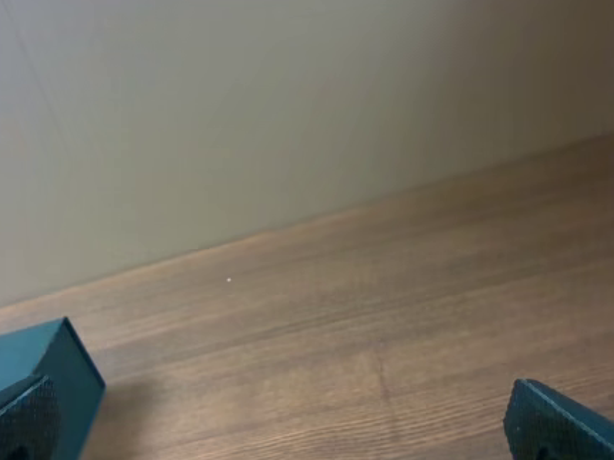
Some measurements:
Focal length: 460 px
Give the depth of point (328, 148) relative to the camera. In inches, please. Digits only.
24.0
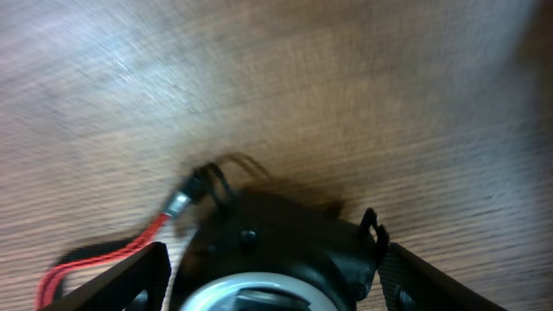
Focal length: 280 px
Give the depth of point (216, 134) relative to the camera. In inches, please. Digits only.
3.6
